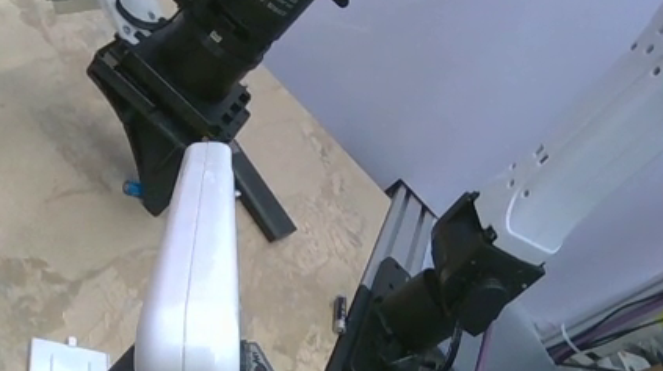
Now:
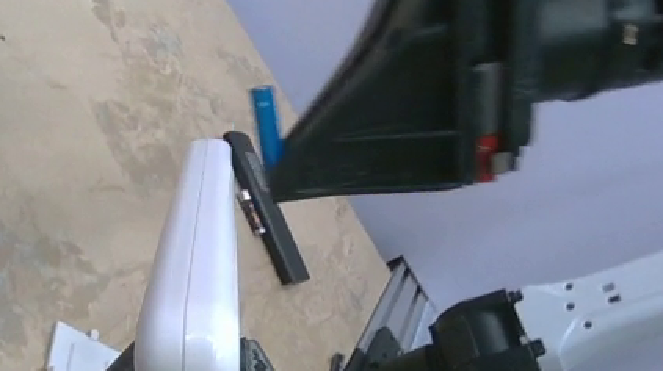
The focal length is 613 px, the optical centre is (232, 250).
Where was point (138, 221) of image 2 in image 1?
[102, 218]
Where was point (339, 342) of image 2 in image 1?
[340, 283]
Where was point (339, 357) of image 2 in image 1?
[341, 300]
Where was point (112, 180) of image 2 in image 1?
[67, 185]
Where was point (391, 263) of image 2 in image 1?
[389, 190]
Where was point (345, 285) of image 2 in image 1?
[340, 225]
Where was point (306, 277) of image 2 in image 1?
[293, 229]
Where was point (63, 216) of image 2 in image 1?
[22, 235]
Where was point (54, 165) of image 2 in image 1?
[3, 186]
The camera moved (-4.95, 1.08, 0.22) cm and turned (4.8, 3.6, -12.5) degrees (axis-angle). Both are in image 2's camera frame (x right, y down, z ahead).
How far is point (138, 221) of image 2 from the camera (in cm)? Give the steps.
Same point in image 1: (102, 218)
Lens distortion: small
Corrected for the turn = (102, 218) rotated by (-4.8, -3.6, 12.5) degrees = (66, 237)
Disparity in x = 66 - 138 = -72 px
Pixels from centre = 66 - 232 = -166 px
Depth = (focal length * move right - pixels from centre * move ahead) / disparity = (613 * (-4.95) - (-166) * 0.22) / (-72) = (-3034.35 - (-36.52)) / (-72) = -2997.83 / (-72) = 41.6 cm
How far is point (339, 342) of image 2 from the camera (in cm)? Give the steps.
Same point in image 1: (340, 283)
Lens distortion: small
Corrected for the turn = (340, 283) rotated by (-4.8, -3.6, 12.5) degrees = (287, 352)
Disparity in x = 287 - 339 = -52 px
Pixels from centre = 287 - 232 = 55 px
Depth = (focal length * move right - pixels from centre * move ahead) / disparity = (613 * (-4.95) - 55 * 0.22) / (-52) = (-3034.35 - 12.1) / (-52) = -3046.45 / (-52) = 58.6 cm
